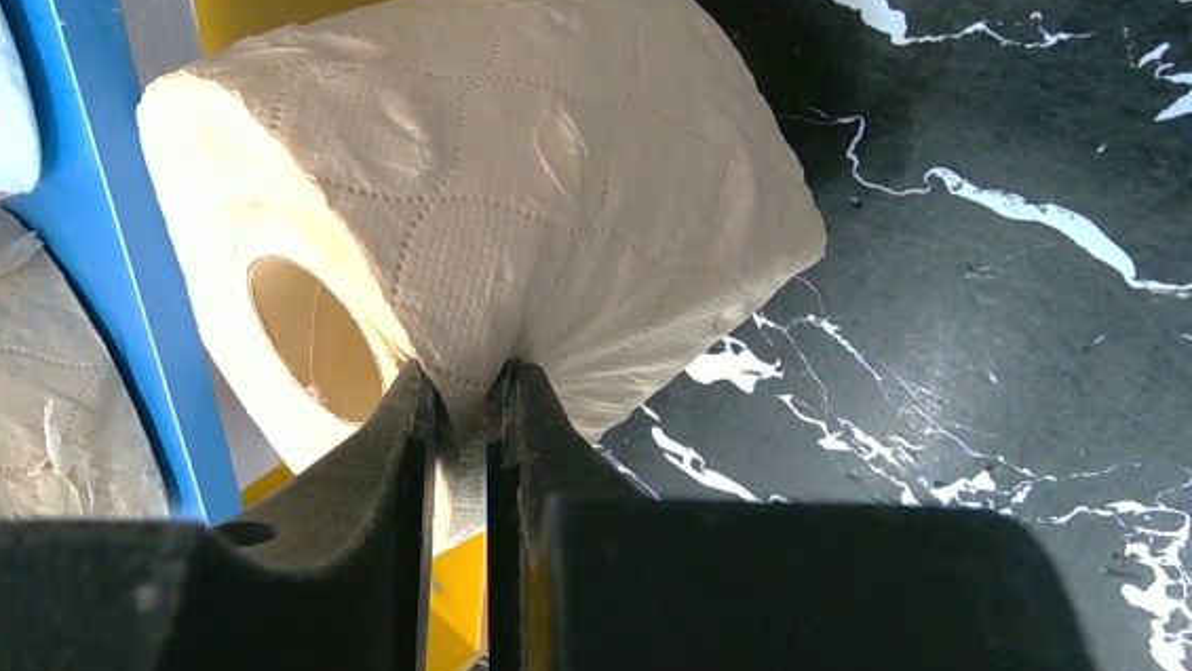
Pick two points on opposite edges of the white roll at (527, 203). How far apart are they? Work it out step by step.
Actual size ≈ 13.4 cm
Endpoints: (196, 310), (775, 125)
Size in the image = √((775 - 196)² + (310 - 125)²) = 608 px
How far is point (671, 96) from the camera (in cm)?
16.1
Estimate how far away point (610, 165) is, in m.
0.149
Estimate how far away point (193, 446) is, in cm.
23.2
